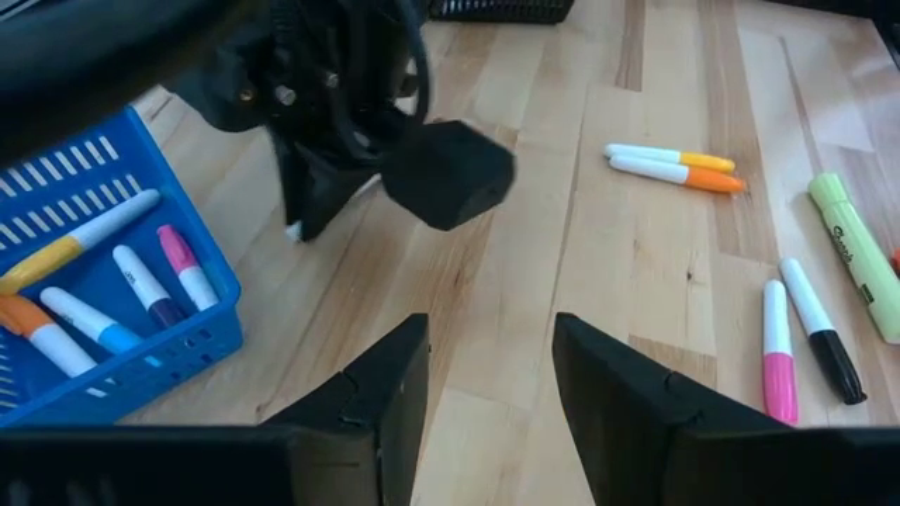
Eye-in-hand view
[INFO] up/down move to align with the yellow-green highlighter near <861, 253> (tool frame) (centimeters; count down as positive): 3
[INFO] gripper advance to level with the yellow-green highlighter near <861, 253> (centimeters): 16
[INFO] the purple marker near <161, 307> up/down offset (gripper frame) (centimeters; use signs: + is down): 4
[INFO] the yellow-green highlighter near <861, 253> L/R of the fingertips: right
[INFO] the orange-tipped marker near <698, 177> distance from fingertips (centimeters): 26
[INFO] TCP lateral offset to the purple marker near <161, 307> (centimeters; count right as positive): -15
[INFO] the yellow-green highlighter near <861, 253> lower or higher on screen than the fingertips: higher
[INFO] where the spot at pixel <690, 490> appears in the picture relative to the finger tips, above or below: below
